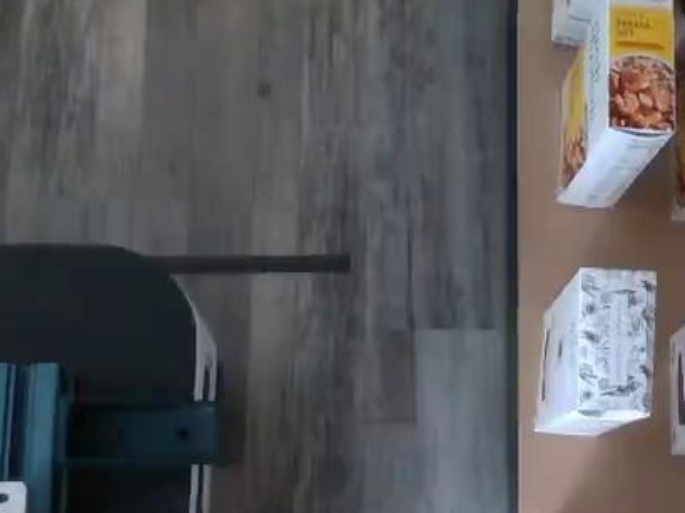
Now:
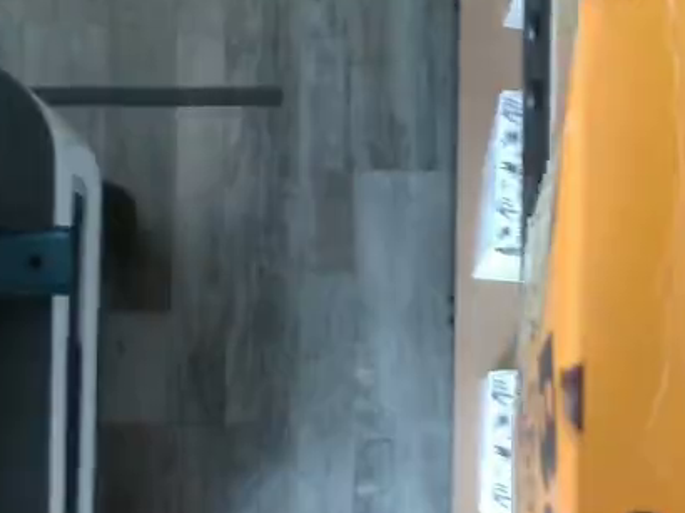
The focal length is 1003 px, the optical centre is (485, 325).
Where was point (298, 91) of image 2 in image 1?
[364, 258]
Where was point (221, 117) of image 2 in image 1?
[293, 282]
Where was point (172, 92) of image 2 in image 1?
[249, 261]
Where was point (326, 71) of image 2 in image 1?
[390, 240]
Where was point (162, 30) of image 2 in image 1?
[240, 204]
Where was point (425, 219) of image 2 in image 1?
[481, 375]
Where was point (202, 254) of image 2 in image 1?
[274, 410]
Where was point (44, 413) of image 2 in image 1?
out of view
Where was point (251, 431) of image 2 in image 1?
out of view
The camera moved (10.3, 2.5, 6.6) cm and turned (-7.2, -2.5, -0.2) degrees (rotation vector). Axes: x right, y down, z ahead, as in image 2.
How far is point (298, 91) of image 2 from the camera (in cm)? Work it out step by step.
Same point in image 1: (364, 258)
Lens distortion: small
Corrected for the turn = (364, 258) rotated by (7.2, 2.5, 0.2) degrees = (407, 130)
Shift in x = 407 - 298 = 109 px
Pixels from centre = 407 - 485 = -78 px
Depth = (focal length * move right - pixels from centre * move ahead) / shift = (1003 * 10.3 - (-78) * 6.6) / 109 = (10330.9 - (-514.8)) / 109 = 10845.7 / 109 = 99.5 cm
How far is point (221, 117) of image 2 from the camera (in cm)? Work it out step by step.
Same point in image 1: (293, 282)
Lens distortion: small
Corrected for the turn = (293, 282) rotated by (7.2, 2.5, 0.2) degrees = (336, 155)
Shift in x = 336 - 221 = 115 px
Pixels from centre = 336 - 485 = -149 px
Depth = (focal length * move right - pixels from centre * move ahead) / shift = (1003 * 10.3 - (-149) * 6.6) / 115 = (10330.9 - (-983.4)) / 115 = 11314.3 / 115 = 98.4 cm
